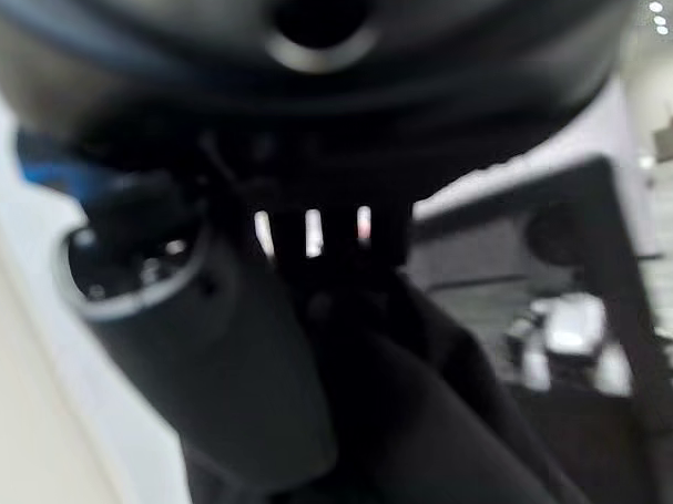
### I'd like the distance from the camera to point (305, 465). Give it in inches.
3.3 inches

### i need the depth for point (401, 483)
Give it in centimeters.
7.7 centimeters

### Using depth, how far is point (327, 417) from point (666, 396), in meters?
0.413 meters

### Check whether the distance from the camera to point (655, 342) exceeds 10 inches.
yep

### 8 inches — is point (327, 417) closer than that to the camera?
yep

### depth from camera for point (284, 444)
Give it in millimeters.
79 millimeters

